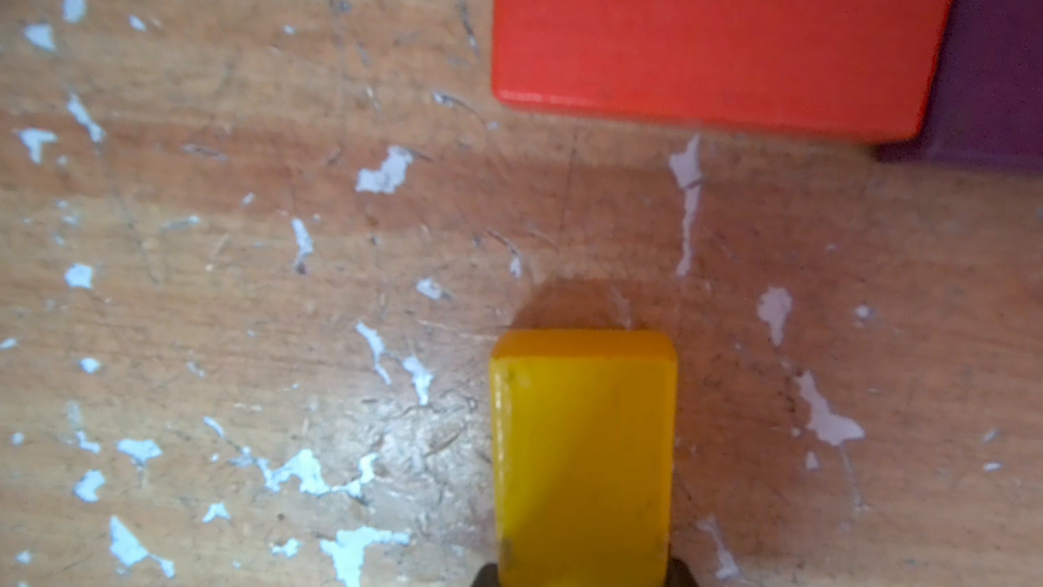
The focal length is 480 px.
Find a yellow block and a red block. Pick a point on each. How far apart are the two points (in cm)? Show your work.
Yellow block: at (585, 386), depth: about 7.5 cm
Red block: at (737, 13), depth: about 6.3 cm
Gap in the image plane: about 5.1 cm
Depth gap = 7.5 - 6.3 = 1.2 cm
Total distance = sqrt(gap in the image plane^2 + depth gap^2) = sqrt(5.1^2 + 1.2^2) = 5.2 cm
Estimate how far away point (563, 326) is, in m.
0.087
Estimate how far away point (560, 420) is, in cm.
7.6
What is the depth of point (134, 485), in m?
0.102
